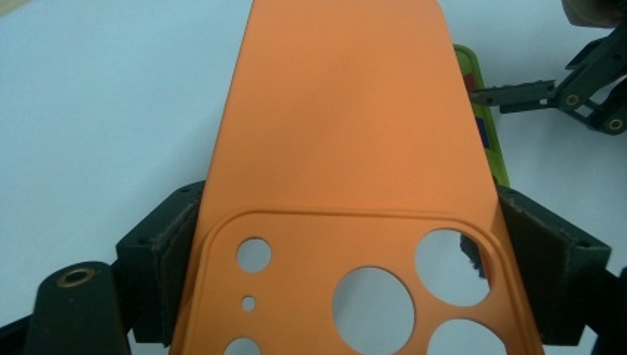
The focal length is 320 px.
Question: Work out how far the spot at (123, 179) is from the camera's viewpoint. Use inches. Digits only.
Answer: 8.1

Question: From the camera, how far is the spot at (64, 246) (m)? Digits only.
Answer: 0.181

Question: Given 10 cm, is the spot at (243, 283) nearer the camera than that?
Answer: yes

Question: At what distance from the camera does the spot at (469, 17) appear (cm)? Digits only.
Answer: 31.8

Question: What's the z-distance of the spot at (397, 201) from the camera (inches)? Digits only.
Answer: 3.0

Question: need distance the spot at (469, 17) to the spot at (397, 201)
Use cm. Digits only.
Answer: 32.2

